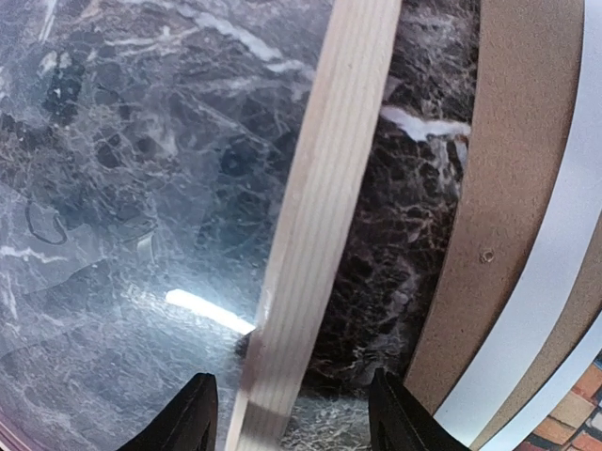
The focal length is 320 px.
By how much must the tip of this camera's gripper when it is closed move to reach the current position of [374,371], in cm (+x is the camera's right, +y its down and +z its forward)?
(2.6, -0.5, 0.1)

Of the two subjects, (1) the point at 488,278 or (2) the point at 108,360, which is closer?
(1) the point at 488,278

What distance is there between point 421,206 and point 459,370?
5.9cm

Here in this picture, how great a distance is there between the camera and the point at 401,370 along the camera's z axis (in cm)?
10.1

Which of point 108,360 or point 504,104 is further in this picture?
point 108,360

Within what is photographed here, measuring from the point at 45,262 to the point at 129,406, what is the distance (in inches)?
3.15

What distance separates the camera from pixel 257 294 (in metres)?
0.11

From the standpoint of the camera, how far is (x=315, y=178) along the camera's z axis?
9.3cm

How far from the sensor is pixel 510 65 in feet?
0.26

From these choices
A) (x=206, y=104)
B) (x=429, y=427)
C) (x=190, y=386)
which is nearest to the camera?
(x=429, y=427)

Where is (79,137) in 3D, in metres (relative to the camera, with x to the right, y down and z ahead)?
(-0.091, -0.038, 0.113)

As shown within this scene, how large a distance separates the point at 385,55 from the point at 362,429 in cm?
13.2

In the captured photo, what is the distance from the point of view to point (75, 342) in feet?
0.41

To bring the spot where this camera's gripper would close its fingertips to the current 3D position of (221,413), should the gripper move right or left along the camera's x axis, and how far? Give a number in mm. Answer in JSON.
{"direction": "left", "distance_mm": 29}

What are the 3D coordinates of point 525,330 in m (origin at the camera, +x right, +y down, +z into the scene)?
(0.081, 0.036, 0.087)

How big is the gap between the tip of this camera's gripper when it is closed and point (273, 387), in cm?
1.3

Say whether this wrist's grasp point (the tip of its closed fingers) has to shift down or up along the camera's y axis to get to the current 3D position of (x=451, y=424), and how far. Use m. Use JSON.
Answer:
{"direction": "down", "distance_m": 0.023}

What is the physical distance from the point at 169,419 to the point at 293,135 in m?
0.09

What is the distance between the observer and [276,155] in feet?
0.33

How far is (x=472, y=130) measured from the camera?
8.6 centimetres

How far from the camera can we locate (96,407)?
0.422ft

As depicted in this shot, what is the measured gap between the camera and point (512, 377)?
0.09 m

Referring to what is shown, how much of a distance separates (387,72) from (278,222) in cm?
5.8

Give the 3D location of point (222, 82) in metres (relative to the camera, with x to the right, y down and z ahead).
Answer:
(-0.024, -0.049, 0.101)

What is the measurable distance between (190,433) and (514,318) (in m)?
0.11

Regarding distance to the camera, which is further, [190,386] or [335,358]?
[335,358]

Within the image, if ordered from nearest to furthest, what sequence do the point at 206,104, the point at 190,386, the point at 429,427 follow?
the point at 429,427
the point at 190,386
the point at 206,104
